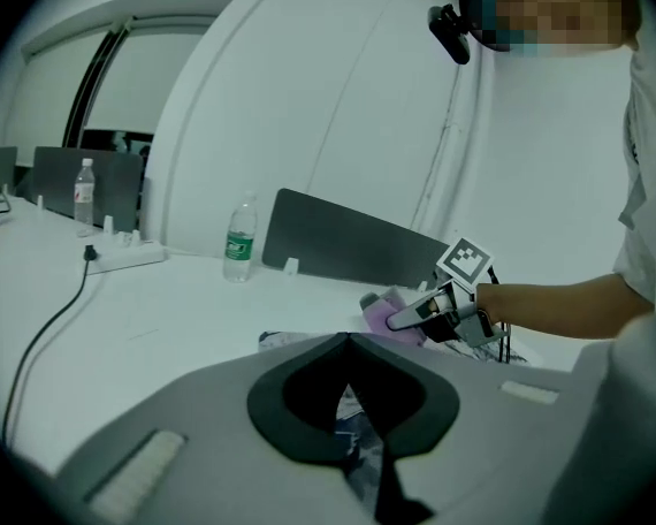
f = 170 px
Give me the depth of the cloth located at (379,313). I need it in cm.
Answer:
Around 28.4 centimeters.
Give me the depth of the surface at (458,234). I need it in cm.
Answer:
Around 72.4 centimeters.
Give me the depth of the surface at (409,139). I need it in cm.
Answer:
Around 58.3 centimeters.
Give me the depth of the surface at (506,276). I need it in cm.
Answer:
Around 59.5 centimeters.
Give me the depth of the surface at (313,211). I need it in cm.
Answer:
Around 49.2 centimeters.
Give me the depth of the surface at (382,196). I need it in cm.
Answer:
Around 65.8 centimeters.
